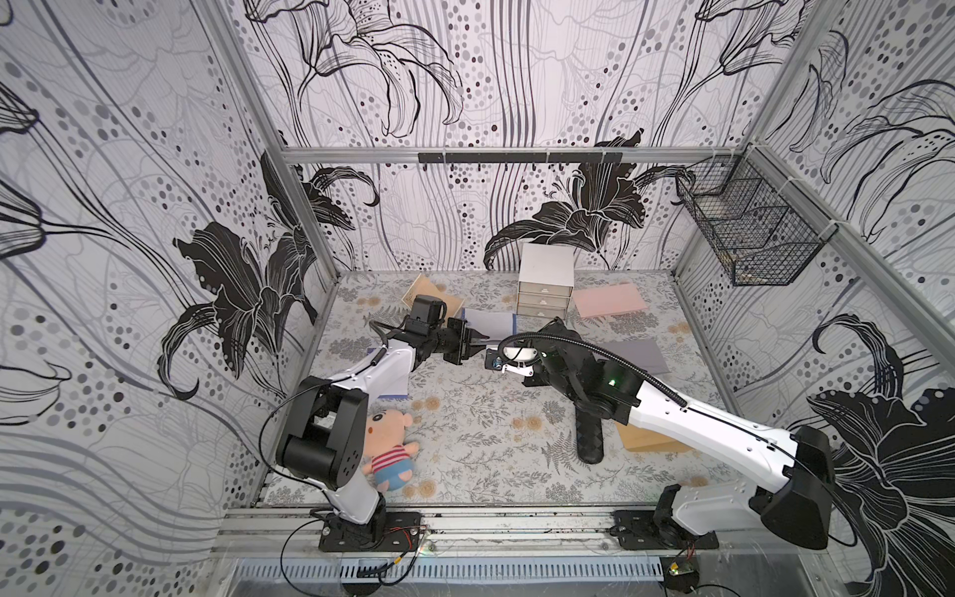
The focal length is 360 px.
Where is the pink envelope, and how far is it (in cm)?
(610, 299), 116.1 cm
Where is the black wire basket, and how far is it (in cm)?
(751, 215), 91.2 cm
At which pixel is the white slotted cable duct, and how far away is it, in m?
(242, 566), 0.721 m
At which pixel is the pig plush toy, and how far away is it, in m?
(389, 465), 0.782 m
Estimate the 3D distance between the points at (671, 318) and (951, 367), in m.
0.61
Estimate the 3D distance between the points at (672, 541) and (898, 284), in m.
0.57
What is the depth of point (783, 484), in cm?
41.2
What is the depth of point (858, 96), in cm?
66.9
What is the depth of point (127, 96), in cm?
55.0
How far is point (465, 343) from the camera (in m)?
0.80
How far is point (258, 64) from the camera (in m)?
0.79
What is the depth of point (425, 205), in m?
1.07
